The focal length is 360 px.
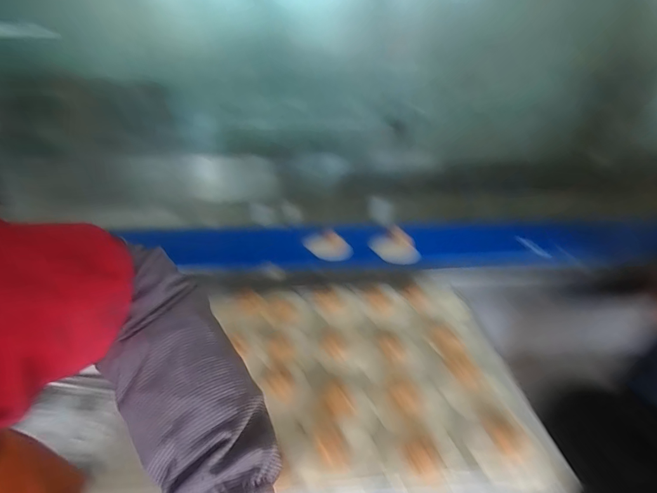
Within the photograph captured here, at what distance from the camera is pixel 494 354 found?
63.0 centimetres

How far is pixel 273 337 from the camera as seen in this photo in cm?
63.1

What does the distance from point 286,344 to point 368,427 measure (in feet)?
0.653

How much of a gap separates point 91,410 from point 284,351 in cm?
135.2

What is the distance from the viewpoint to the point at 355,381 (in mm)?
563

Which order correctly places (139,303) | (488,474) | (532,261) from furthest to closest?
(532,261)
(488,474)
(139,303)

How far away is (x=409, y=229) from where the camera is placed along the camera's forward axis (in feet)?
3.499

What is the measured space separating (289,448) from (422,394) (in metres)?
0.211

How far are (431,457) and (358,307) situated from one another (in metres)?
0.300

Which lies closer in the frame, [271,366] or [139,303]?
[139,303]

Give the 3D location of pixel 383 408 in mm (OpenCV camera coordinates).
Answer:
(80, 236, 522)

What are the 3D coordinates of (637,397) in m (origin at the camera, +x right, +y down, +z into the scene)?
(0.694, 0.341, 0.808)

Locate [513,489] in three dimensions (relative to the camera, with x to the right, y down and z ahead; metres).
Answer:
(0.233, 0.305, 0.450)

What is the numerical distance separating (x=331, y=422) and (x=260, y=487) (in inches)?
10.56

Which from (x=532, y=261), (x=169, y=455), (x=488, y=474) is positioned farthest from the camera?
(x=532, y=261)

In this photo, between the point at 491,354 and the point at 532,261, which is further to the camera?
the point at 532,261

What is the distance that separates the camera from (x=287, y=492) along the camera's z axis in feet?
1.452

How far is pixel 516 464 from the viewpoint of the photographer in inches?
18.06

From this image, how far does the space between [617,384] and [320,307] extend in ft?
2.401

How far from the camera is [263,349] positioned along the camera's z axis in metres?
0.603

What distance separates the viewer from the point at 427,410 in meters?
0.522

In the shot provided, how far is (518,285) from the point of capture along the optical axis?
3.089 feet

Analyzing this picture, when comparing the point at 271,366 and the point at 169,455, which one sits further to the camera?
the point at 271,366
